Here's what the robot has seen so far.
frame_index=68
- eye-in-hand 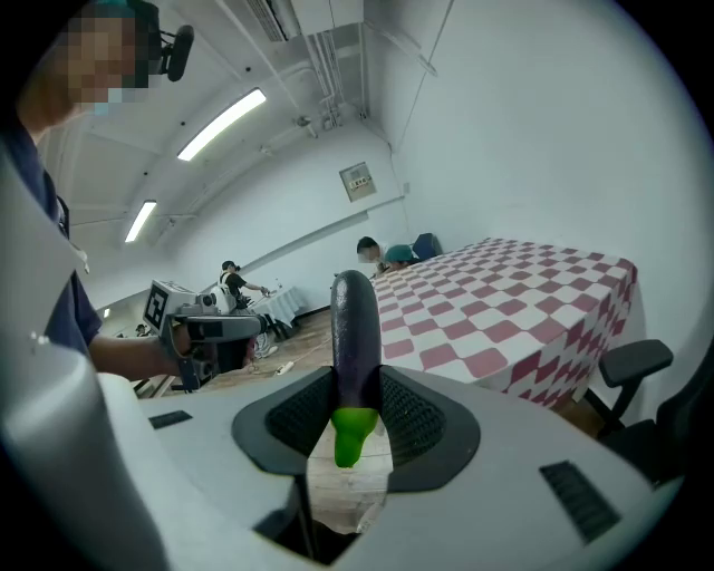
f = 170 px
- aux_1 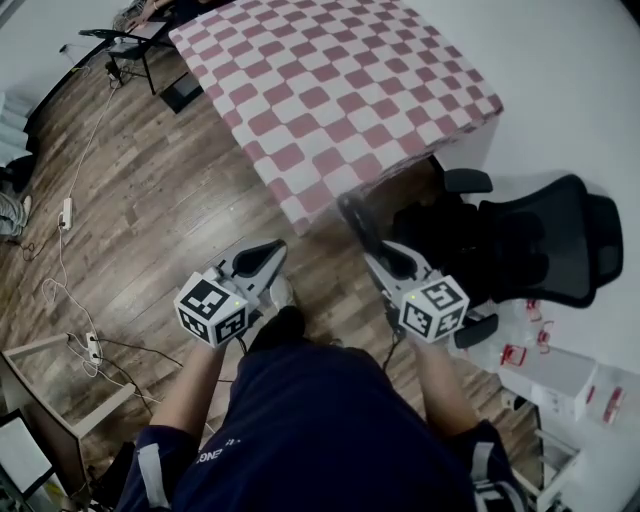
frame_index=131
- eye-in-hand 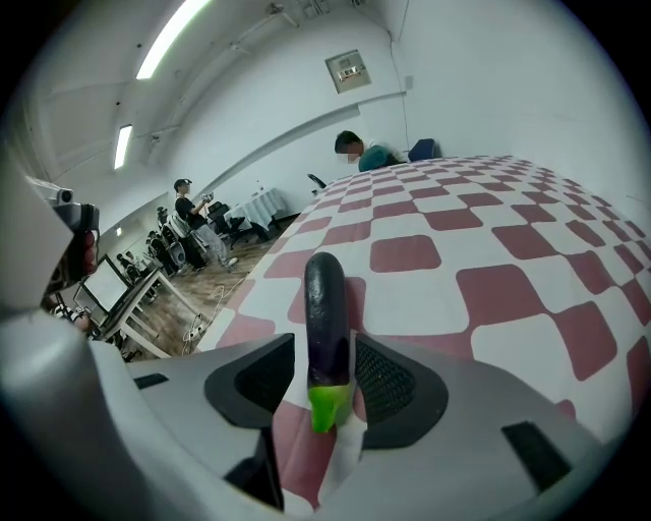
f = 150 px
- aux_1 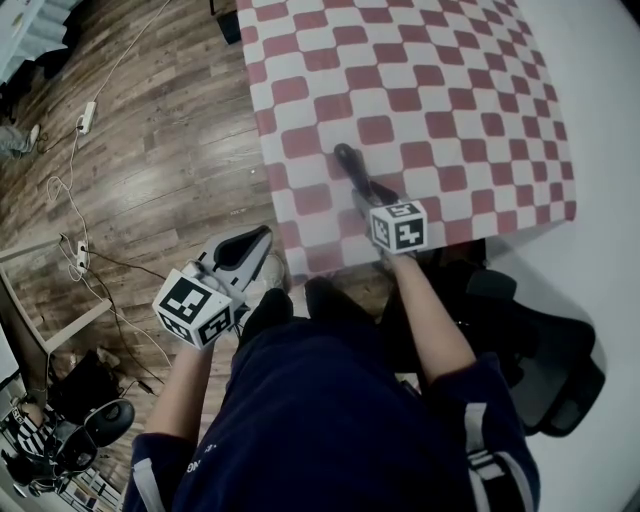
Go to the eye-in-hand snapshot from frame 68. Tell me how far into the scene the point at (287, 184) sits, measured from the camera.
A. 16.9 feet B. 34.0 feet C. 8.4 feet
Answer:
C
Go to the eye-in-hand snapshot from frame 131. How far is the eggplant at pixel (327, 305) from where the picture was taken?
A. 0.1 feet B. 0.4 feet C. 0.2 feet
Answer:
B
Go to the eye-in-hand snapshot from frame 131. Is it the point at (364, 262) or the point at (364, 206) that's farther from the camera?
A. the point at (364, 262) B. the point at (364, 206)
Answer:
B
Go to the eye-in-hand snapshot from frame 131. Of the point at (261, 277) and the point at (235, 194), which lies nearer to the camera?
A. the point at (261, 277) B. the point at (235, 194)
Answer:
A
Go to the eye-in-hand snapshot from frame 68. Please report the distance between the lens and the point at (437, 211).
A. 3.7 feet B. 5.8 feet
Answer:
B
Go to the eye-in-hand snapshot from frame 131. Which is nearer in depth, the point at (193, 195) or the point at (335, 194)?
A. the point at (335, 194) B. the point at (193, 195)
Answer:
A
